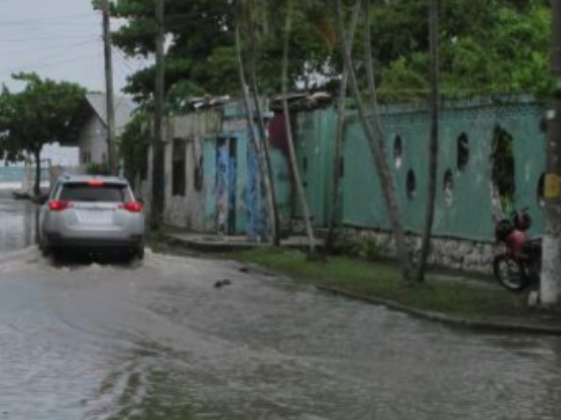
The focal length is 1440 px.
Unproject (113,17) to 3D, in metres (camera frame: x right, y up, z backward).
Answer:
(-6.05, 7.00, -52.42)

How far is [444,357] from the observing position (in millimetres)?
14687

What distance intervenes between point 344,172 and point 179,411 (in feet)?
72.7

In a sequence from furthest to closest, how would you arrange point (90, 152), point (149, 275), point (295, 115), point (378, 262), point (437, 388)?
point (90, 152), point (295, 115), point (378, 262), point (149, 275), point (437, 388)

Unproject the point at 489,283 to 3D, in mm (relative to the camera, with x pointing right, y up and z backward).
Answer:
(3398, -1196, -23482)

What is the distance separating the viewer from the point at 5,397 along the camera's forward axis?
11560mm

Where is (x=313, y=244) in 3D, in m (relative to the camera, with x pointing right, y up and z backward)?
(0.68, -0.71, -29.85)

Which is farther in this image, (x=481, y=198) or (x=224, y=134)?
(x=224, y=134)

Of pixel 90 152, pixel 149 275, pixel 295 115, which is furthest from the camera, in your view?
pixel 90 152

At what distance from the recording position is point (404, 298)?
2027 centimetres

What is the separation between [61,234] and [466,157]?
7.51 metres

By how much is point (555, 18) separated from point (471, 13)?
22.3 meters

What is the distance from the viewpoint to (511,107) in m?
24.8

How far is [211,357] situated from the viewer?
14.3 metres

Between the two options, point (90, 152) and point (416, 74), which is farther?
point (90, 152)

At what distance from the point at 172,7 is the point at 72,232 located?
2598 cm

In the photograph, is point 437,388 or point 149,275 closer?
point 437,388

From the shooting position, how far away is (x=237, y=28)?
3204 cm

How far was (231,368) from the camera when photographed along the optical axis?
13487 mm

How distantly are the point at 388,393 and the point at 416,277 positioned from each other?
1099 centimetres

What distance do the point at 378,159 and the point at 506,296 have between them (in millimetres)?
3693

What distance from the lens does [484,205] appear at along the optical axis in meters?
25.6

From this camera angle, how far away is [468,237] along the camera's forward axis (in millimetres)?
26119
